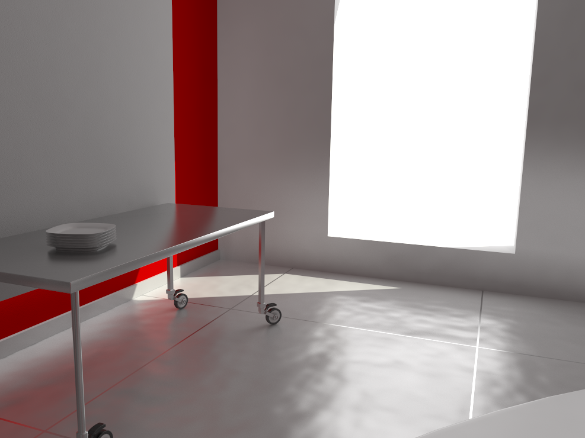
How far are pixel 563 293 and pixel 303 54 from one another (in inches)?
102

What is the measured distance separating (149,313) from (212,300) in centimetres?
44

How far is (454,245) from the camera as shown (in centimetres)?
397

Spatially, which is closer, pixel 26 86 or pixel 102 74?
pixel 26 86

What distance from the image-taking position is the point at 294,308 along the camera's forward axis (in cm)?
341

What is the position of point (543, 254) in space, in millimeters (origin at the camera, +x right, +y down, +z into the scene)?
(1760, 252, 3679)

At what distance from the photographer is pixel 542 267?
369cm

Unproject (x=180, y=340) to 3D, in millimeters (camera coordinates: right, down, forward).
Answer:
(-610, 660, 2870)

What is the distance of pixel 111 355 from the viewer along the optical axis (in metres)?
2.66

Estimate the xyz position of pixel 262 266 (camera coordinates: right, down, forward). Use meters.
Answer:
(-0.17, 0.27, 3.01)

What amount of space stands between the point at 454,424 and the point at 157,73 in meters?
3.01

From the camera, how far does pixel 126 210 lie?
296cm

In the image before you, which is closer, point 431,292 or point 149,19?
point 149,19

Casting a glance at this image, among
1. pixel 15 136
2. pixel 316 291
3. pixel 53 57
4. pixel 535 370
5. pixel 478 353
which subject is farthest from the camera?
pixel 316 291

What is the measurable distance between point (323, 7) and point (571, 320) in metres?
2.79

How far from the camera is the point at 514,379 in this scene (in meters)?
2.48

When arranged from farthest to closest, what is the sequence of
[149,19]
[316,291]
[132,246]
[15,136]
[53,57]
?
[316,291]
[149,19]
[53,57]
[15,136]
[132,246]

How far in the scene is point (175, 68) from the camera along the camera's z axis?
3812 mm

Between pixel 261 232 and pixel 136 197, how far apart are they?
2.46ft

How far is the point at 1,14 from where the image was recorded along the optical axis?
84.1 inches

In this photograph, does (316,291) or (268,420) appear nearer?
(268,420)

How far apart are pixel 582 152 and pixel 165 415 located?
3.07 meters

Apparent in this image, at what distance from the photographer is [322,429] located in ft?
6.69
